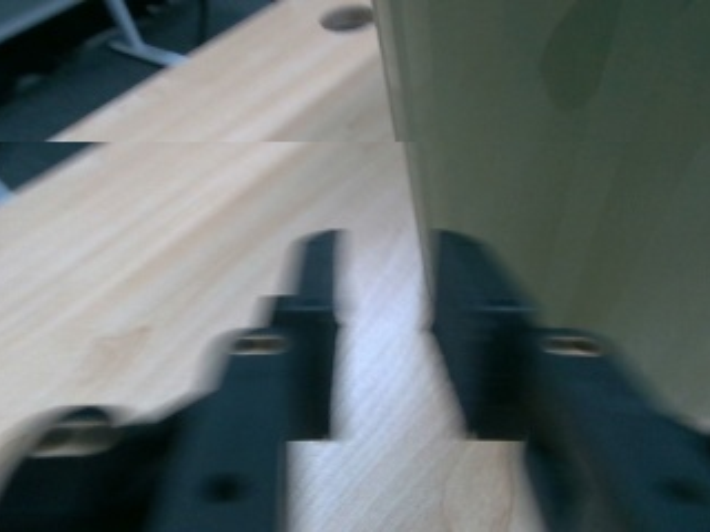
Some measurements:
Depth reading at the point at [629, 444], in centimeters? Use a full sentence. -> The camera sees the point at [629, 444] at a depth of 5.4 cm.
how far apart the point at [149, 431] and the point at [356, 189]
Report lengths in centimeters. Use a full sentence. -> The point at [149, 431] and the point at [356, 189] are 24.2 cm apart.
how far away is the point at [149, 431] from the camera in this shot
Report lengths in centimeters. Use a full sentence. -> The z-distance from the camera to the point at [149, 431] is 6.5 cm.
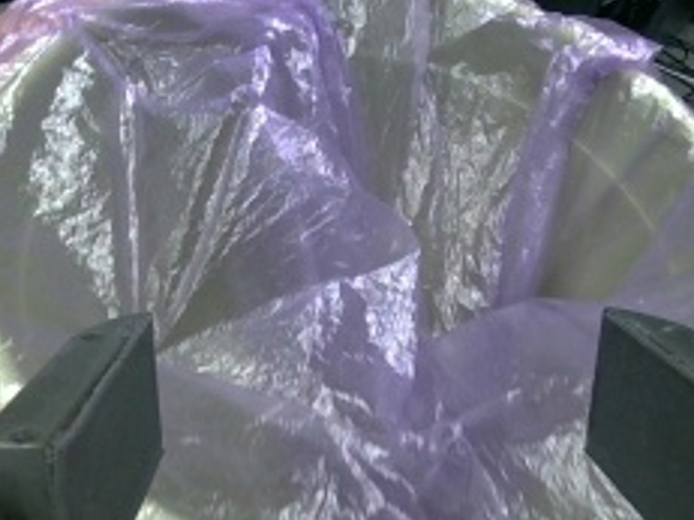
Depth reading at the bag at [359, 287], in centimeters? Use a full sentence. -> The camera sees the bag at [359, 287] at a depth of 18.3 cm.
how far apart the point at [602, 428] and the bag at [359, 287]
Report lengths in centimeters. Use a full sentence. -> The point at [602, 428] and the bag at [359, 287] are 9.6 cm apart.
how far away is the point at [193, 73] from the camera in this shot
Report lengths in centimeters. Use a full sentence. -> The z-distance from the camera to the point at [193, 73] is 19.2 cm.
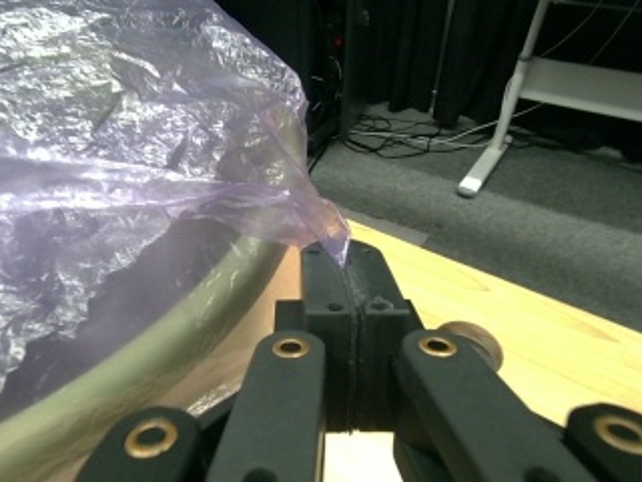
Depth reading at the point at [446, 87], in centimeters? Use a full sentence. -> The camera sees the point at [446, 87] at a depth of 189.6 cm.
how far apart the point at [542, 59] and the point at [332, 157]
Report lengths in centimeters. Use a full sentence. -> The point at [542, 59] and the point at [332, 157] are 84.1 cm apart.
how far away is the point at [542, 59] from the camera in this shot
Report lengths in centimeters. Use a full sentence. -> The z-distance from the camera to the point at [542, 59] is 161.4 cm.
